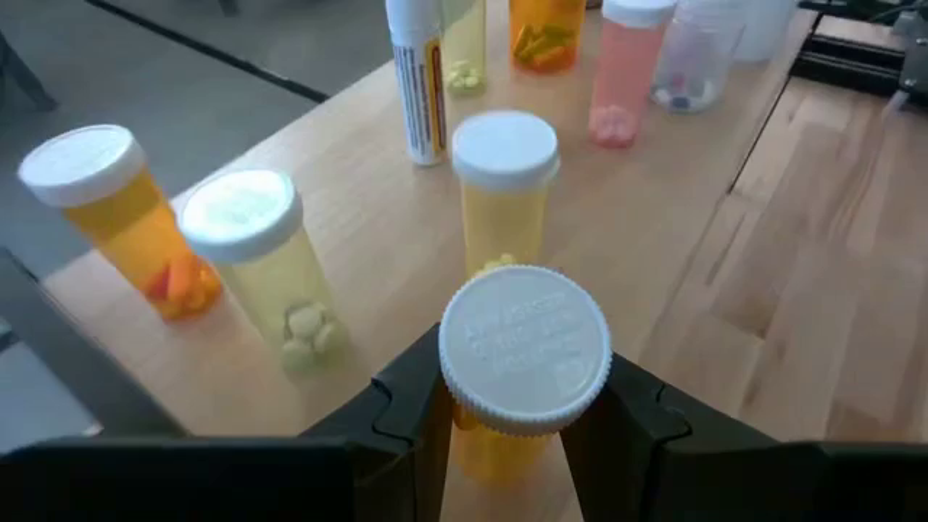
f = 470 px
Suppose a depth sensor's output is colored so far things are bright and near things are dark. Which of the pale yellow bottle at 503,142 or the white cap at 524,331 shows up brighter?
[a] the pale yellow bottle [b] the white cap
a
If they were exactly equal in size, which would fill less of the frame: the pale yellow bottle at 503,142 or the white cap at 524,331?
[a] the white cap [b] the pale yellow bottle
b
